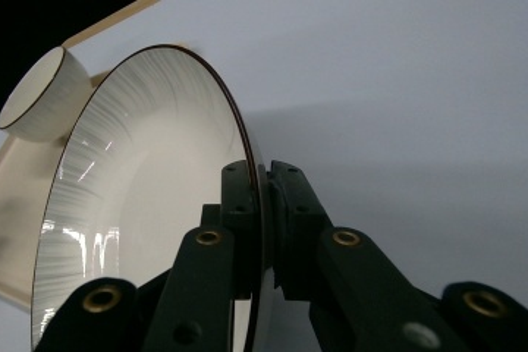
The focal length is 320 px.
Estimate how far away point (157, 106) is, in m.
0.187
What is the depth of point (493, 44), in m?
0.160
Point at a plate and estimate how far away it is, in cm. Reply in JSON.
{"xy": [159, 134], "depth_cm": 19.2}
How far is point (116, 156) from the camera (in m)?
0.212
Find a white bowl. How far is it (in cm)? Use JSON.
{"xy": [47, 100], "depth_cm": 31.7}
